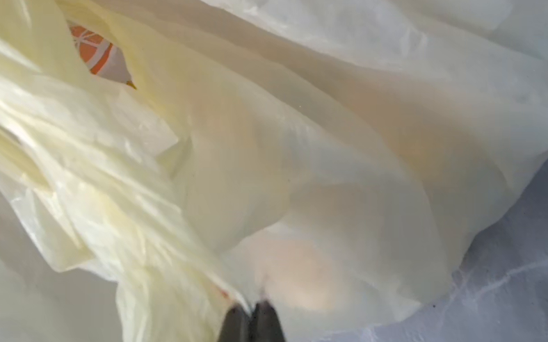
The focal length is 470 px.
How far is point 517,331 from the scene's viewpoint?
0.764 ft

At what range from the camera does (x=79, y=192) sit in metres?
0.101

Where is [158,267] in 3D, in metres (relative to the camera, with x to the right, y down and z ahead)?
(-0.025, 0.018, 0.104)

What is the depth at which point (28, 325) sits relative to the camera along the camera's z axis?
13.4 cm

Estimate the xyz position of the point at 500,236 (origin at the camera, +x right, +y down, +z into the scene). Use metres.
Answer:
(0.107, 0.026, 0.239)

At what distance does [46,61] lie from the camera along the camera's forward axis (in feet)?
0.327

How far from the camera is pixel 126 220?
0.332 ft

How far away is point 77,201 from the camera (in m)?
0.102

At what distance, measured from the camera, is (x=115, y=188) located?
0.324 ft

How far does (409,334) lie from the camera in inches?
9.83

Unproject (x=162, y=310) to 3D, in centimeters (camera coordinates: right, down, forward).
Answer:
(-2.4, 2.6, 10.6)

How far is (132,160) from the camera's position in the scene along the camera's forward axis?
9.8 cm

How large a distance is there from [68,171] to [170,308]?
3.5cm
